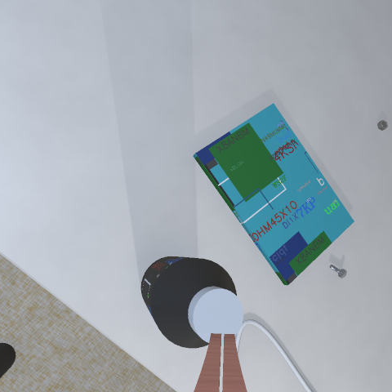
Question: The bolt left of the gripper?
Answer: No.

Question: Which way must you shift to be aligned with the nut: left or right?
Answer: right

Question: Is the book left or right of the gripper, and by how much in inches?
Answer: right: 2.4

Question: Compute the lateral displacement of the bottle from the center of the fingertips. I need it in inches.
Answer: left: 1.1

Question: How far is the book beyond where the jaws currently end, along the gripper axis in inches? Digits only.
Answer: 10.3

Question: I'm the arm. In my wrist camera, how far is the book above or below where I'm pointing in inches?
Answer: up: 1.5

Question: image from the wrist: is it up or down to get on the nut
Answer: up

